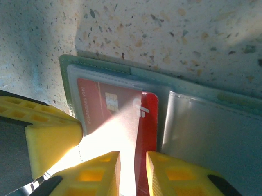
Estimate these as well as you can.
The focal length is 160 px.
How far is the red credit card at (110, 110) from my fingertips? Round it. 3 cm
